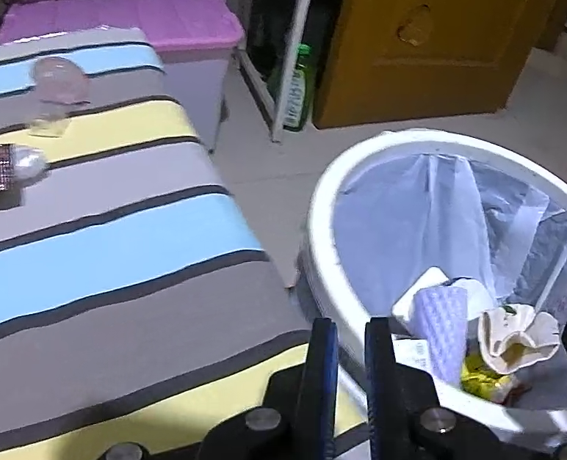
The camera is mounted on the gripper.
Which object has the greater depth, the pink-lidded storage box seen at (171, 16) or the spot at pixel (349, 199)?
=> the pink-lidded storage box seen at (171, 16)
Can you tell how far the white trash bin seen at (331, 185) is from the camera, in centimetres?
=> 27.4 cm
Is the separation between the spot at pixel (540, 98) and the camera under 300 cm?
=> yes
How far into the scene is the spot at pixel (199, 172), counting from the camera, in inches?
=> 10.6 in
